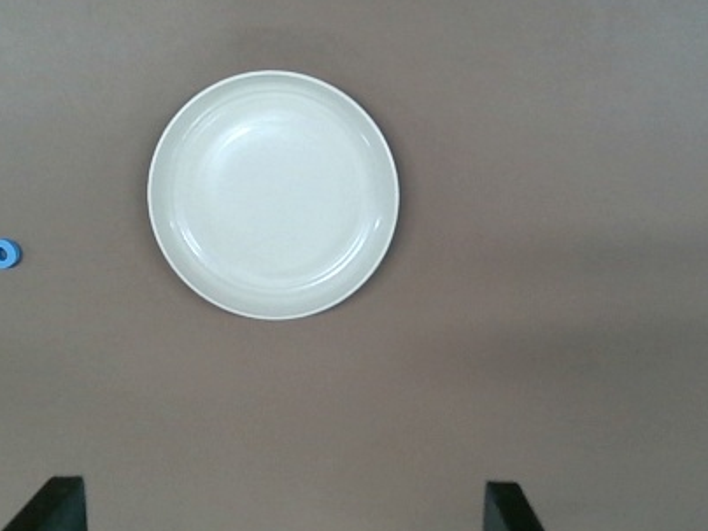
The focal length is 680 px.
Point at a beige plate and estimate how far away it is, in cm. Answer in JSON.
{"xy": [274, 195], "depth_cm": 55.4}
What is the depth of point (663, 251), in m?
0.572
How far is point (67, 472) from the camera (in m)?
0.610
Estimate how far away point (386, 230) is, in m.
0.546
